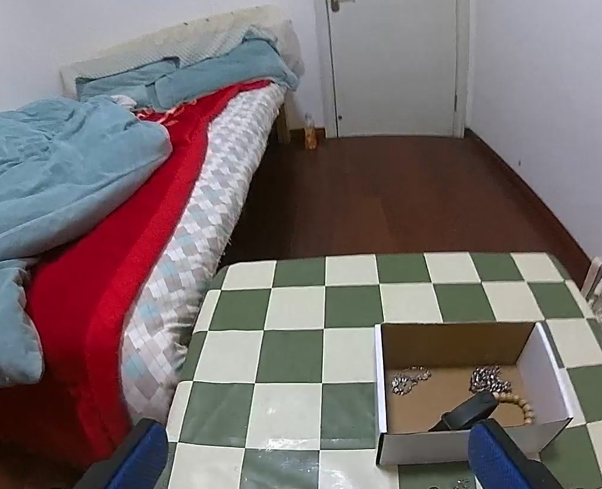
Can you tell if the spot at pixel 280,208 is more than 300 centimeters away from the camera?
nope
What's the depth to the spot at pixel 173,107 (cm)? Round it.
approx. 160 centimeters
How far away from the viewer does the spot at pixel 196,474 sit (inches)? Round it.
approx. 11 inches
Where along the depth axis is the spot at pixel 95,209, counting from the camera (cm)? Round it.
approx. 62 centimeters
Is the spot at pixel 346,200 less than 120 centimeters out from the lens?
nope
